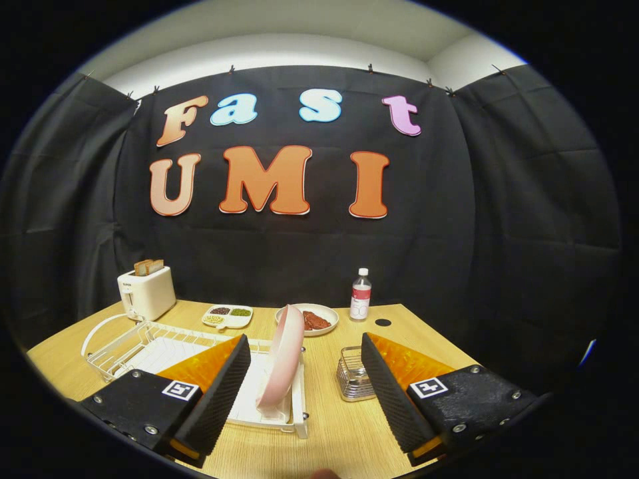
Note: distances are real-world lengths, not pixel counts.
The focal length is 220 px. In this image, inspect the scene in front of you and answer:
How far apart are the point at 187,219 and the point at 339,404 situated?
0.878 metres

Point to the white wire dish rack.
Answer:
(138, 342)

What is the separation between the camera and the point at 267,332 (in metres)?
0.544

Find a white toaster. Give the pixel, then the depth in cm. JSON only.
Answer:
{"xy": [146, 293], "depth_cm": 46.9}

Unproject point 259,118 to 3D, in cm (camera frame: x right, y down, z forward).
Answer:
(-24.4, -59.6, 77.1)

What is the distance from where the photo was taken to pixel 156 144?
0.736 m

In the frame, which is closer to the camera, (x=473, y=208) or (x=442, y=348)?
(x=442, y=348)

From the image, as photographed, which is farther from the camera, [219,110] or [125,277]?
[219,110]

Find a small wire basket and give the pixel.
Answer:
(353, 376)

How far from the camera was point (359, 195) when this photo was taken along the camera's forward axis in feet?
2.680

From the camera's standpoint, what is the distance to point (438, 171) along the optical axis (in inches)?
32.78

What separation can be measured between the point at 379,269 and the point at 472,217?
544 millimetres

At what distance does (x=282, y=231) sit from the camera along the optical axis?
803 mm

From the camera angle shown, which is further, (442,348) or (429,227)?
(429,227)

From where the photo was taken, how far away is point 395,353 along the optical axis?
0.106 meters

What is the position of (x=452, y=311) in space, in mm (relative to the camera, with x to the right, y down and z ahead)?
(647, 386, 855)

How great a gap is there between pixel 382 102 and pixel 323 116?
0.314 meters

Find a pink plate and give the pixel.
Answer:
(283, 359)

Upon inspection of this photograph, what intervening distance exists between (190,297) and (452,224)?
120.7 centimetres

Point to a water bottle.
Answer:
(361,295)

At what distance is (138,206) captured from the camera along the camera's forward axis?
2.466ft

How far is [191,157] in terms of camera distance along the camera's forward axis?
0.756 meters

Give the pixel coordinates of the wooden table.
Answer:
(338, 432)
